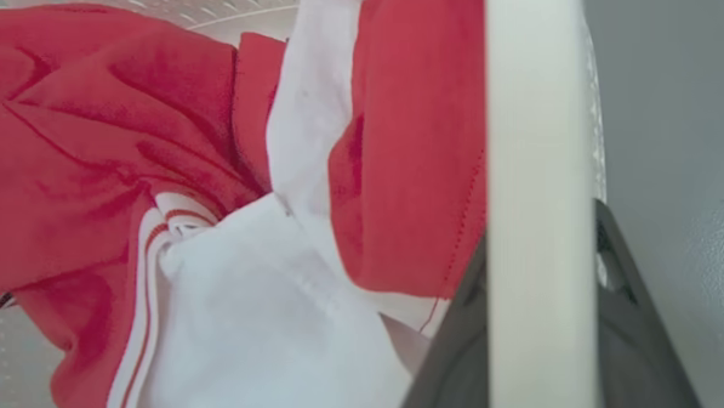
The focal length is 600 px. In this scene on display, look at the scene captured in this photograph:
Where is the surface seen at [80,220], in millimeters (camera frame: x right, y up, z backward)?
(-87, -5, -220)

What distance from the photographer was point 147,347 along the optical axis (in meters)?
0.21

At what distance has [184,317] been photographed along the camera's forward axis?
7.94 inches

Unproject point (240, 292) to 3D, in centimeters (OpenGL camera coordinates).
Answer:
(-3.4, -2.6, -19.5)

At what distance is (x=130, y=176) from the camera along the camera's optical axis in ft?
0.71

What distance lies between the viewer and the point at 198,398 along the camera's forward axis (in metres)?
0.20

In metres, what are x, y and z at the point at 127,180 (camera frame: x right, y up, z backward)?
(-0.072, 0.008, -0.216)

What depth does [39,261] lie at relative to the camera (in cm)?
22.4

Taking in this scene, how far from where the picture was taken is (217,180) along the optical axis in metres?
0.22

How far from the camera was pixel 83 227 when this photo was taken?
220mm

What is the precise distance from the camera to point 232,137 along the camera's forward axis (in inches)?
9.34

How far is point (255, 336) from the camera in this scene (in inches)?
7.70
